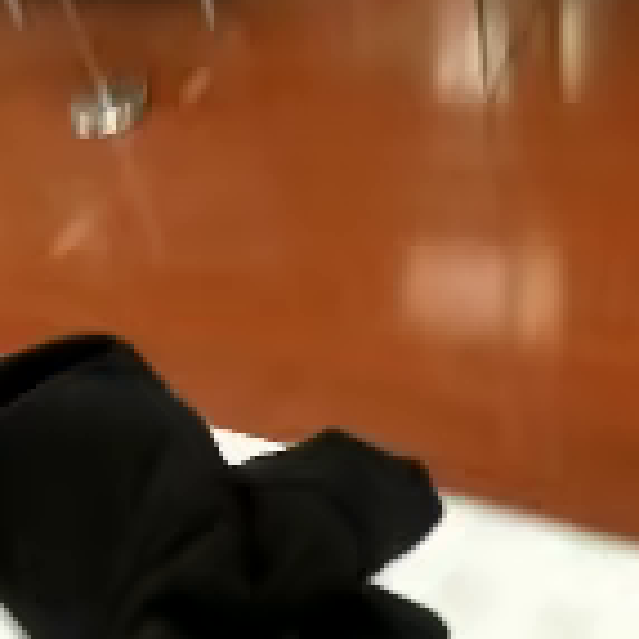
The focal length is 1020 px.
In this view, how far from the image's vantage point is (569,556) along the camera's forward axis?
0.779 metres

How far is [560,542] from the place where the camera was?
0.789 metres

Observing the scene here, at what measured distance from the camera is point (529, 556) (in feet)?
2.575

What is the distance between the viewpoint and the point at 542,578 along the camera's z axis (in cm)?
77.0

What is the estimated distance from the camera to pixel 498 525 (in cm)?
81.0
